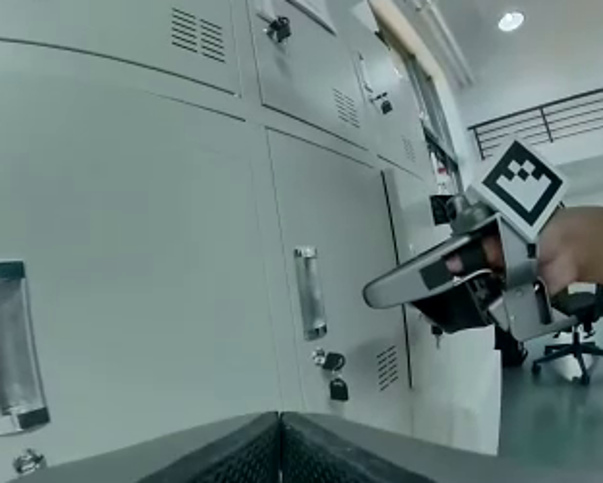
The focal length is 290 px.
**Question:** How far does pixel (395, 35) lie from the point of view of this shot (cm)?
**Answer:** Approximately 402.1 centimeters.

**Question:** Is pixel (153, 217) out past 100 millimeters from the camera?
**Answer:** Yes.

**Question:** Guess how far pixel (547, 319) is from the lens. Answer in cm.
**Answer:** Approximately 21.3 centimeters.

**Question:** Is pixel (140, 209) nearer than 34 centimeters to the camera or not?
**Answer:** Yes.

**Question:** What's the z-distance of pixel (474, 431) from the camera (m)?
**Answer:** Approximately 0.806 meters.

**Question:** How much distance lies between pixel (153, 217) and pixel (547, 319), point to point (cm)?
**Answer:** Approximately 35.0 centimeters.

